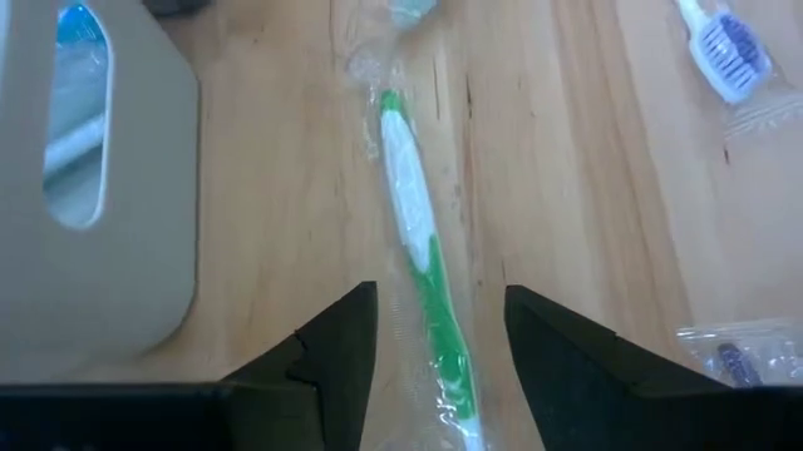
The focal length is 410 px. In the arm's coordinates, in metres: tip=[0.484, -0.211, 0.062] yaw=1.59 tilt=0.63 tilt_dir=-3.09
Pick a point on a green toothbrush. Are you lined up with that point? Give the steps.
Green toothbrush: pixel (420, 269)
Going straight down, the gripper lands at: (436, 310)
Error right in the picture ≈ -0.006 m
Error up in the picture ≈ 0.014 m
Picture right, in the arm's axes = (cos(yaw), sin(yaw)) = (cos(1.59), sin(1.59)) = (-0.019, 1.000)
Picture up, in the arm's axes = (-sin(yaw), cos(yaw)) = (-1.000, -0.019)
Move = error right × picture right + error up × picture up = -0.006 × (-0.019, 1.000) + 0.014 × (-1.000, -0.019) = (-0.014, -0.006) m
Target = tip + move = (0.484, -0.211) + (-0.014, -0.006) = (0.470, -0.217) m
Distance to move = √((-0.014)² + (-0.006)²) = 0.015 m
Lined up (within 0.02 m)? 0.015 < 0.02, so yes
